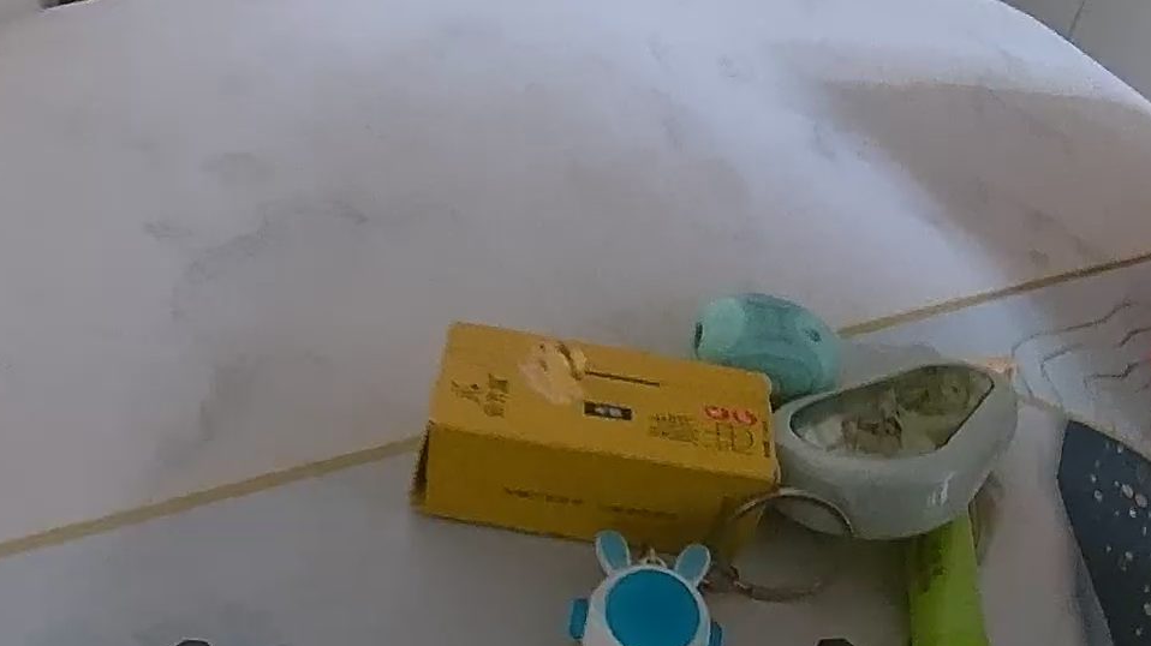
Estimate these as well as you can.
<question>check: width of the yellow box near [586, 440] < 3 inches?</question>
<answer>yes</answer>
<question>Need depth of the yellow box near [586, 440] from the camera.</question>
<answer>About 7.1 inches from the camera.</answer>
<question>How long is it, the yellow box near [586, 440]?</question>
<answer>Best guess, 2.8 inches.</answer>
